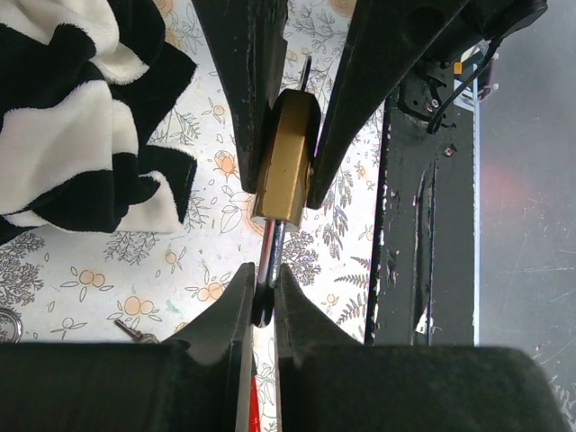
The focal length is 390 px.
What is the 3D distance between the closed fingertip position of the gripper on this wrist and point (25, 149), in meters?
0.14

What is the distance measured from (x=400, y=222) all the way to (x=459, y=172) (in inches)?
4.22

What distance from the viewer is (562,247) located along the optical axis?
0.48m

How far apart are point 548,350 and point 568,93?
0.37 metres

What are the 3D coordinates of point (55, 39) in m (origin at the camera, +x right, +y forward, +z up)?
(-0.127, 0.205, 0.097)

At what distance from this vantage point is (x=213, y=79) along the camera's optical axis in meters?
0.33

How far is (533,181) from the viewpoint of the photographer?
1.605ft

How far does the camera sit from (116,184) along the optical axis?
227 millimetres

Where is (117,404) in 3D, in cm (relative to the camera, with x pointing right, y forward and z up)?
(-1.4, 3.0, -1.5)

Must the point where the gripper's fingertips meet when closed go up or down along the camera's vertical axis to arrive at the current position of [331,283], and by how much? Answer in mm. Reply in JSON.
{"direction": "down", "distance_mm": 38}

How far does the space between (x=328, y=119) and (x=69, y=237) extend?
225 mm

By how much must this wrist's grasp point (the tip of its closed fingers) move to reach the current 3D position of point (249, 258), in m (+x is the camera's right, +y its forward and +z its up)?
(-0.022, 0.163, -0.014)

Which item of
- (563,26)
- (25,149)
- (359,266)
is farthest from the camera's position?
(563,26)

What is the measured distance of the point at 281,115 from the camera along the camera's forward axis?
0.12 m

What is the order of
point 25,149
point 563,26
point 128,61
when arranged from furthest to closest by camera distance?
point 563,26 > point 128,61 > point 25,149

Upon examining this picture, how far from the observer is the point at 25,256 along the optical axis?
0.804ft

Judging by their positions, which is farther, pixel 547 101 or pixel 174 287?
pixel 547 101

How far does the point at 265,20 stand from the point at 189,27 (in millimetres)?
278

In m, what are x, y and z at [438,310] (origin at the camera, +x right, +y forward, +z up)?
(0.145, 0.378, -0.091)

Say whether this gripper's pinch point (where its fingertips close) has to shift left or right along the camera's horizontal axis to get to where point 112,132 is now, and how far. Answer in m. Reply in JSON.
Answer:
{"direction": "left", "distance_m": 0.096}

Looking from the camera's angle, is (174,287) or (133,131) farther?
(174,287)

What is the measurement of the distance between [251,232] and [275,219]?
204 mm

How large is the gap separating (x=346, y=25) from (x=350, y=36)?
1.218ft

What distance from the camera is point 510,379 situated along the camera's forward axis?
3.3cm

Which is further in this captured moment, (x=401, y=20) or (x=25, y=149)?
(x=25, y=149)

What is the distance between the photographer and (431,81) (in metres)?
0.44

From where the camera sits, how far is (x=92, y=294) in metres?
0.26
